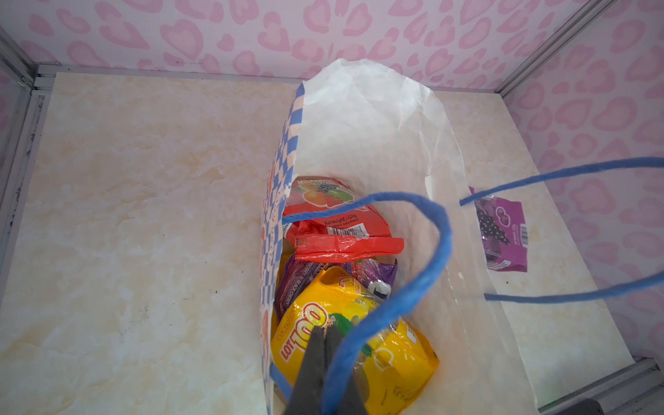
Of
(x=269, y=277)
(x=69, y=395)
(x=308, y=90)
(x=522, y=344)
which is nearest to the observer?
(x=269, y=277)

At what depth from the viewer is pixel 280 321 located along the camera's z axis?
0.782 ft

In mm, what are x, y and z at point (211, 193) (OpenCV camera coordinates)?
(-204, -23, 421)

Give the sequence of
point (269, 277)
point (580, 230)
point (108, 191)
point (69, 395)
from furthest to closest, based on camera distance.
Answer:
point (580, 230) → point (108, 191) → point (69, 395) → point (269, 277)

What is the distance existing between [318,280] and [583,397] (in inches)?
24.09

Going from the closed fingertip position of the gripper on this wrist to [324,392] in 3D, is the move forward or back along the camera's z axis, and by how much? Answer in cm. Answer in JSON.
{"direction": "back", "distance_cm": 3.1}

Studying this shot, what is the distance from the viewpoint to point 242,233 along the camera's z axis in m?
0.410

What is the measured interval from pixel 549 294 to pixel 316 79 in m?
0.663

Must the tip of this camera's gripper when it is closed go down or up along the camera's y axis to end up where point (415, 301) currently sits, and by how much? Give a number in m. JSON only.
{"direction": "up", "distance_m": 0.025}

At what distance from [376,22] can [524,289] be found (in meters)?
0.630

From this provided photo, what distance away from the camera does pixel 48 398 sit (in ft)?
0.946

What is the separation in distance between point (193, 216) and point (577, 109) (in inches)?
37.23

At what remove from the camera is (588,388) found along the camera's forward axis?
45.9cm

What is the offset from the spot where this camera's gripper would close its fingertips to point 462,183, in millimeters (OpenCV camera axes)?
(125, -70, 114)

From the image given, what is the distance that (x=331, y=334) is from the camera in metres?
0.088

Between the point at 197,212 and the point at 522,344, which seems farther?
the point at 522,344

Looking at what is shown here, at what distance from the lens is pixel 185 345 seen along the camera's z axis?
0.338m

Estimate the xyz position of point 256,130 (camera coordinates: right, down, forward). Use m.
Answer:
(-0.140, -0.149, 0.487)

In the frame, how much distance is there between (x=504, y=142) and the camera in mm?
657

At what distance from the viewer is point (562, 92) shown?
62.9cm

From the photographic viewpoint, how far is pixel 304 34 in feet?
1.624

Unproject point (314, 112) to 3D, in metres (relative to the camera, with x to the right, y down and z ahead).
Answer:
(-0.009, -0.088, 0.230)

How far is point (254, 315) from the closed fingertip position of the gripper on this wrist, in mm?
318

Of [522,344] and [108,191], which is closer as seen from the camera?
[108,191]

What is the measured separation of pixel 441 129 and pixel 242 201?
0.341 metres

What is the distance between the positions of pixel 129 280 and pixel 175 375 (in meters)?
0.146

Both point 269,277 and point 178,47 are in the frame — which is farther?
point 178,47
